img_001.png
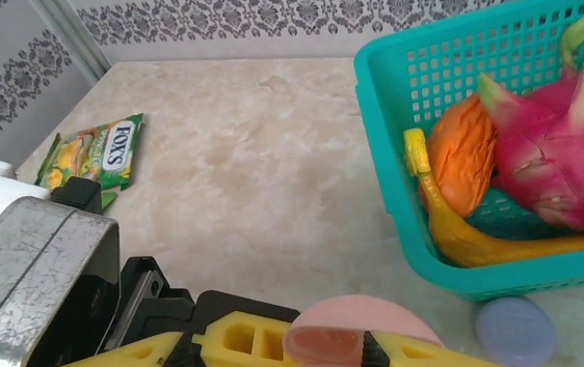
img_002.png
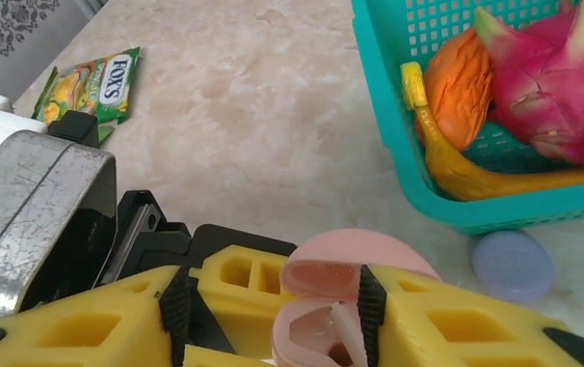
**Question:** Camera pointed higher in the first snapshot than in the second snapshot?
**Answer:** yes

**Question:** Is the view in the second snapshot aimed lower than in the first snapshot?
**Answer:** yes

